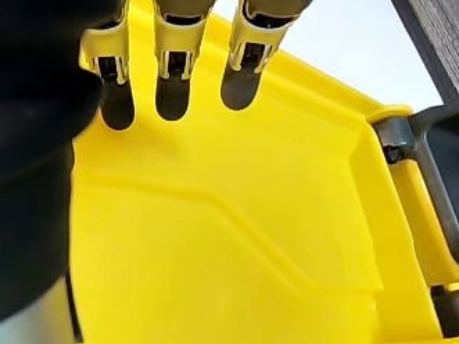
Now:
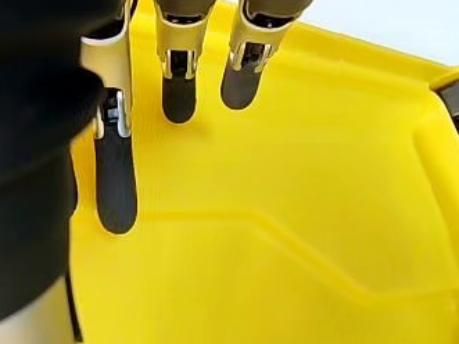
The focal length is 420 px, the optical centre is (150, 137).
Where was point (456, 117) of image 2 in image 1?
[385, 147]
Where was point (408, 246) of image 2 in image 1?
[340, 252]
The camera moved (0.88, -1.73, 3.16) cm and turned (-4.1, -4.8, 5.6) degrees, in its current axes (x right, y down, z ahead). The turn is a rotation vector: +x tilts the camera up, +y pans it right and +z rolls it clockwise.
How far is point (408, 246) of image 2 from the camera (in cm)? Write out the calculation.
In image 1: (340, 252)
Lens distortion: small
With the camera's turn undone = (340, 252) rotated by (4.1, 4.8, -5.6) degrees = (390, 203)
Parallax in y = 203 − 246 = -43 px
Pixels from centre = 203 − 137 = 66 px
Depth = (focal length × move down − pixels from centre × move ahead) / parallax = (420 × (-1.73) − 66 × 3.16) / (-43) = (-726.6 − 208.56) / (-43) = -935.16 / (-43) = 21.7 cm
